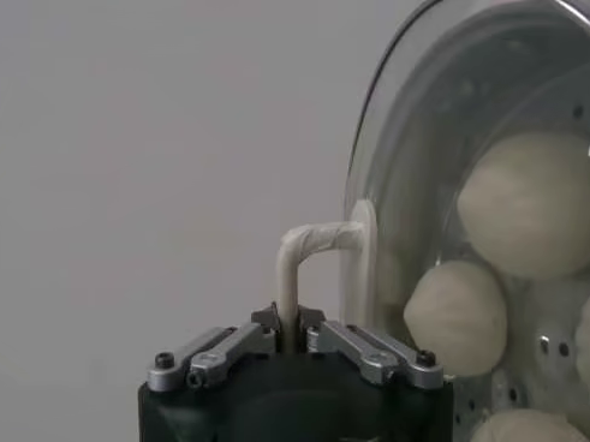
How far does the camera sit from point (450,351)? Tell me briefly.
The camera sees point (450,351) at a depth of 23.9 cm.
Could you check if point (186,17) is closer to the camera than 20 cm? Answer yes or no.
no
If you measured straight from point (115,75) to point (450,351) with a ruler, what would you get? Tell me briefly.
The segment joining point (115,75) and point (450,351) has a length of 45.5 cm.
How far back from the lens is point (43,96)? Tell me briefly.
From the viewpoint of this photo, point (43,96) is 44.6 cm away.
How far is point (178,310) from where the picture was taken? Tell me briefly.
From the viewpoint of this photo, point (178,310) is 47.4 cm away.
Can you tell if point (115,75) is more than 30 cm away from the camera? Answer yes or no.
yes
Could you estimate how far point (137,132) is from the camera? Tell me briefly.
Point (137,132) has a depth from the camera of 46.4 cm.
